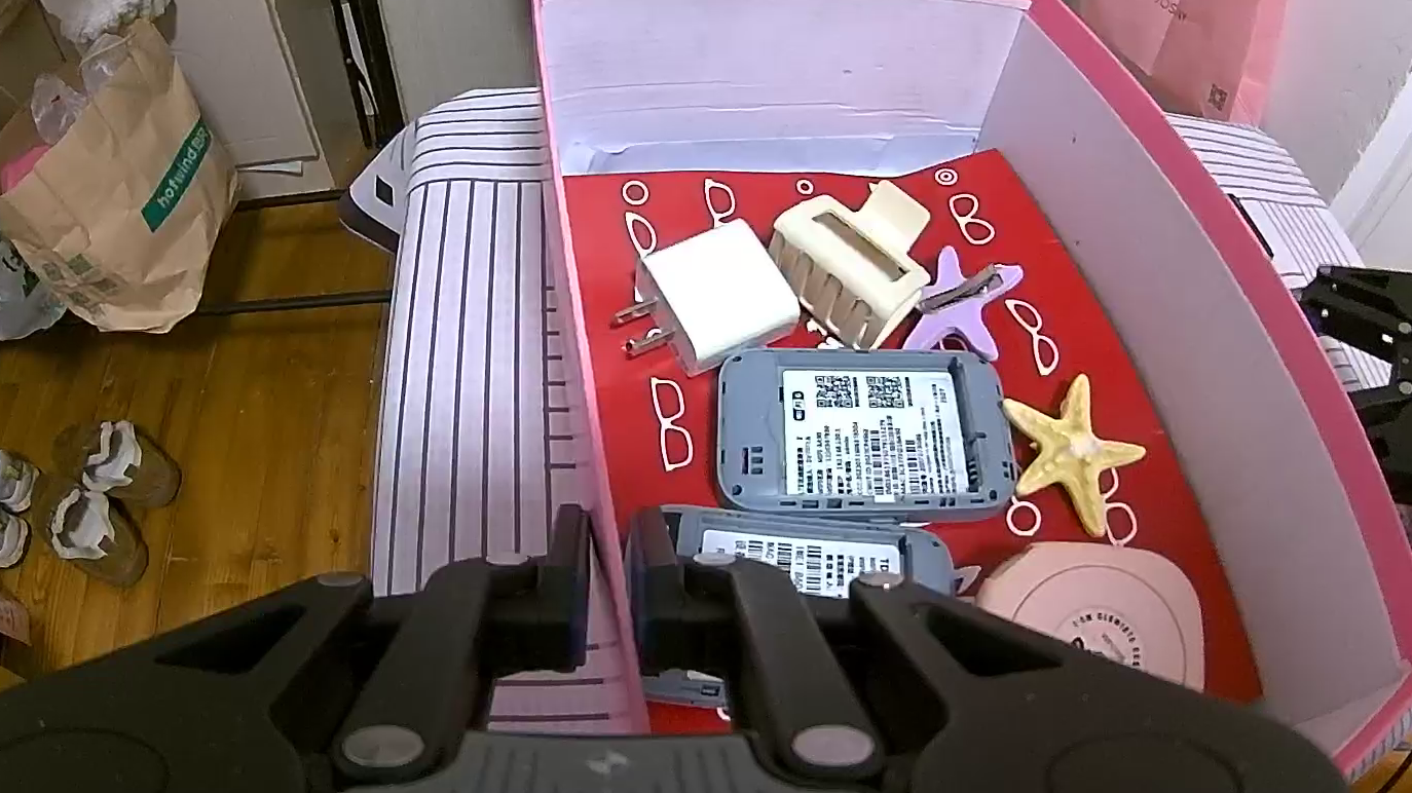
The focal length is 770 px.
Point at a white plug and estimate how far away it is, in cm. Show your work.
Position in the image: (715, 298)
Edge pixels: (674, 244), (726, 357)
Apparent span = sqrt((726 - 674)^2 + (357 - 244)^2) = 124 px
Real span: about 4.3 cm
Depth = focal length * real span / apparent span = 770 * 4.3 / 124 = 26.7 cm
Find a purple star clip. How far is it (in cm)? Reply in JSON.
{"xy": [950, 307], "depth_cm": 25.8}
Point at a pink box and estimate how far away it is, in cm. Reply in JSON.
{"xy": [675, 61], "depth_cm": 27.3}
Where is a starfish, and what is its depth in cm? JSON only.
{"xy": [1075, 459], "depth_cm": 21.1}
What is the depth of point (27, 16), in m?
0.798
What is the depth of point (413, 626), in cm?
7.9
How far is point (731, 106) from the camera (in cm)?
29.2
